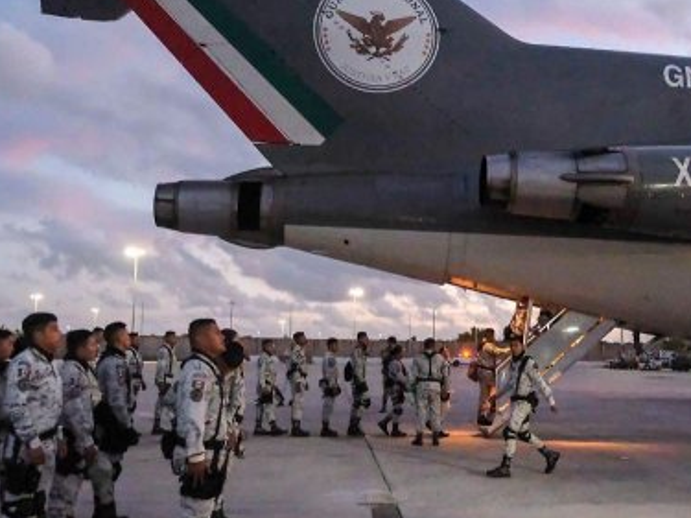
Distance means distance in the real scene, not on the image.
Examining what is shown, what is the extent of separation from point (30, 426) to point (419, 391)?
8.02 meters

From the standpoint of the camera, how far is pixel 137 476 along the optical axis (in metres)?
10.4

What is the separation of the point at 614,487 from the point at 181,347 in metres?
59.8

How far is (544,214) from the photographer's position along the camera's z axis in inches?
391

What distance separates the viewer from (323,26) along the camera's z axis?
10862 millimetres

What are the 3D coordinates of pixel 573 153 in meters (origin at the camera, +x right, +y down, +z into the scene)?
(2.61, -1.20, 9.89)

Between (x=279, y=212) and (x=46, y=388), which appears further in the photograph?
(x=279, y=212)

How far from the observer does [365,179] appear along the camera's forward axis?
1084cm

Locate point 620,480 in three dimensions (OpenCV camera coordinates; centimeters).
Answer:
(317, 255, 987)

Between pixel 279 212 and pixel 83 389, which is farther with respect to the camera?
pixel 279 212

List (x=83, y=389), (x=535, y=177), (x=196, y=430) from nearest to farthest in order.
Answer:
(x=196, y=430) → (x=83, y=389) → (x=535, y=177)

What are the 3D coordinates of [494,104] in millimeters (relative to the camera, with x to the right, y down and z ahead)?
(1939, -2012, 11308)

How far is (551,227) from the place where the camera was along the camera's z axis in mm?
10830

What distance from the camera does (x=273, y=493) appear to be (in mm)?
9165

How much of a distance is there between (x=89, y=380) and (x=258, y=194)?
4146mm

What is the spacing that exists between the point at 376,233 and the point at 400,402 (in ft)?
15.3

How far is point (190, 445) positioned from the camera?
225 inches

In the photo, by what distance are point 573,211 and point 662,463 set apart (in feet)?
12.8

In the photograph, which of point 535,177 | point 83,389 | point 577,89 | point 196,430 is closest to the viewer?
point 196,430

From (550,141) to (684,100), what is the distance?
6.69 feet

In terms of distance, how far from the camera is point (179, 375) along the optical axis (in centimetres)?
609

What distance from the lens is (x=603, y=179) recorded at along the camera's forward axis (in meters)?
9.69

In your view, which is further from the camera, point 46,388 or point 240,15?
point 240,15
